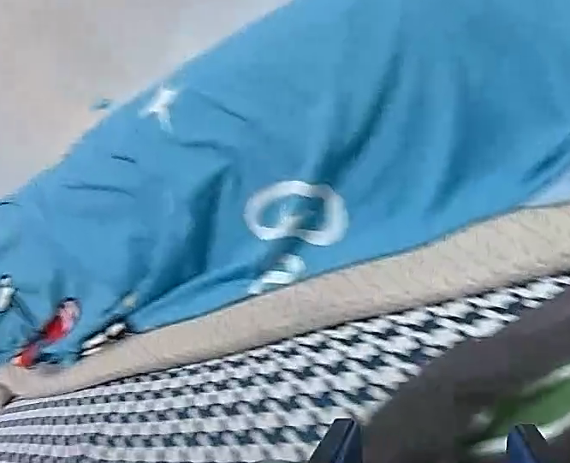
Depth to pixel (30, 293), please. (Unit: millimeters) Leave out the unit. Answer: 627
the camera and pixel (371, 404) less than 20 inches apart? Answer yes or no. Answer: yes
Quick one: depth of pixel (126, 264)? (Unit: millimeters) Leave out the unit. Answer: 509
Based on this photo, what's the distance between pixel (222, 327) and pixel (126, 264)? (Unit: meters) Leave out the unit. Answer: 0.113
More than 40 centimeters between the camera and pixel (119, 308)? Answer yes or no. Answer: yes
